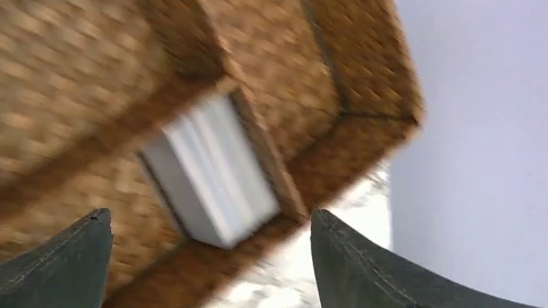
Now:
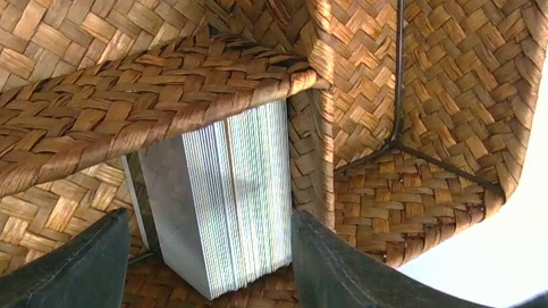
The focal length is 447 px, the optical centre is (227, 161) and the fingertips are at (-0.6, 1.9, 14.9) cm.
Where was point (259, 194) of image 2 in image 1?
[234, 165]
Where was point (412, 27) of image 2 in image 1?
[322, 28]
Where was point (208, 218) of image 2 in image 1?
[206, 194]
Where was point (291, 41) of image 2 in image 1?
[217, 63]
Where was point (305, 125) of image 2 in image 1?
[244, 111]
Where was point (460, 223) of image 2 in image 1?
[388, 151]
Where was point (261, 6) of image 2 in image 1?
[197, 50]
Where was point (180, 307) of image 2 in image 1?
[209, 260]
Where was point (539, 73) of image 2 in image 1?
[401, 32]
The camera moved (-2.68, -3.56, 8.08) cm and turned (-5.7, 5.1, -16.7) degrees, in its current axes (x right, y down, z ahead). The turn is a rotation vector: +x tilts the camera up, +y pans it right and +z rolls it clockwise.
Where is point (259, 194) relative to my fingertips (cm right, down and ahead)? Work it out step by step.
Same point in image 1: (234, 165)
Lens distortion: small
With the camera's turn undone = (234, 165) rotated by (5.7, -5.1, 16.7) degrees = (200, 117)
Shift in y = 117 − 194 = -77 px
Pixels from centre = 117 − 161 = -44 px
Depth = (focal length × move down − pixels from centre × move ahead) / shift = (447 × (-3.56) − (-44) × 8.08) / (-77) = (-1591.32 − (-355.52)) / (-77) = -1235.8 / (-77) = 16.0 cm
Right of the camera = (x − centre x) × depth / focal length = (259 − 227) × 16.0 / 447 = 1.1 cm
Down from the camera = (y − centre y) × depth / focal length = (194 − 161) × 16.0 / 447 = 1.2 cm
Offset = (right, down, depth) − fingertips = (1.1, 1.2, 16.0) − (-0.6, 1.9, 14.9) = (1.7, -0.7, 1.1) cm
Between the fingers? maybe
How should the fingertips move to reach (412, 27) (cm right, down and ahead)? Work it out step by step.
Same point in image 1: (322, 28)
Lens distortion: small
With the camera's turn undone = (322, 28) rotated by (5.7, -5.1, 16.7) degrees = (325, 10)
Shift in x = 325 − 412 = -87 px
Pixels from centre = 325 − 227 = 98 px
Depth = (focal length × move right − pixels from centre × move ahead) / shift = (447 × (-2.68) − 98 × 8.08) / (-87) = (-1197.96 − 791.84) / (-87) = -1989.8 / (-87) = 22.9 cm
Right of the camera = (x − centre x) × depth / focal length = (412 − 227) × 22.9 / 447 = 9.5 cm
Down from the camera = (y − centre y) × depth / focal length = (27 − 161) × 22.9 / 447 = -6.9 cm
Offset = (right, down, depth) − fingertips = (9.5, -6.9, 22.9) − (-0.6, 1.9, 14.9) = (10.1, -8.8, 8.0) cm
Between the fingers? no
